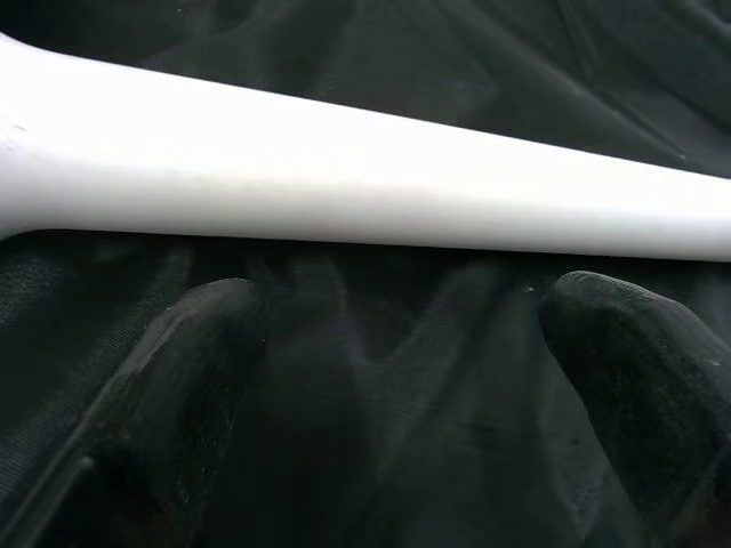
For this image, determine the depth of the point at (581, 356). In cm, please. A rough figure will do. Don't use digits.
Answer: eight centimetres
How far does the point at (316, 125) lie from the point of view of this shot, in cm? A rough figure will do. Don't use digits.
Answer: twelve centimetres
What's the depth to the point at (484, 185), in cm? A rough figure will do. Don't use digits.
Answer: thirteen centimetres
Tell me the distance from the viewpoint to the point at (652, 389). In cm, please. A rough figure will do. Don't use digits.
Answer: seven centimetres
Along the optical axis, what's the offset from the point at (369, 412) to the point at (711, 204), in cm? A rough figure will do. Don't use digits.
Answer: four centimetres
